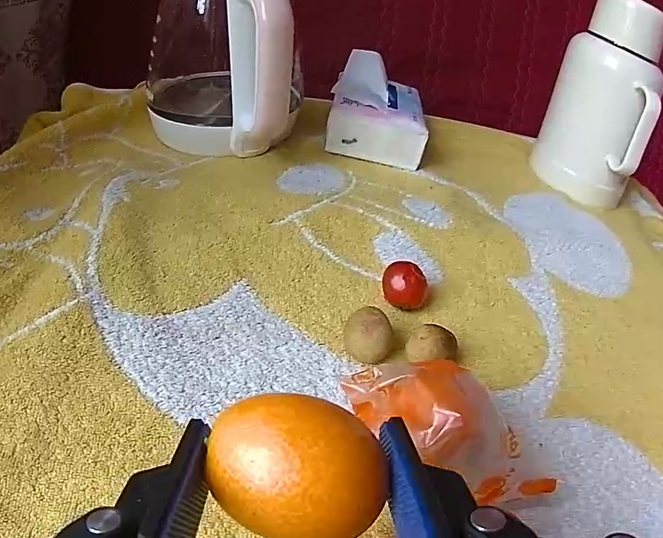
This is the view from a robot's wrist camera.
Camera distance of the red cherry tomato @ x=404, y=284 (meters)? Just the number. 0.276
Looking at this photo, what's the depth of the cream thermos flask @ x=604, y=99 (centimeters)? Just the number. 41.5
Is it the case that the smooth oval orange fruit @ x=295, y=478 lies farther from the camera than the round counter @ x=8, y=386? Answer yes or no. No.
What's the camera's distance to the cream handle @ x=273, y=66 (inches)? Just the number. 12.8
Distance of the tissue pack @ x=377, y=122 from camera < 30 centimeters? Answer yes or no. No.
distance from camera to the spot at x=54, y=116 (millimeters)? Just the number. 399
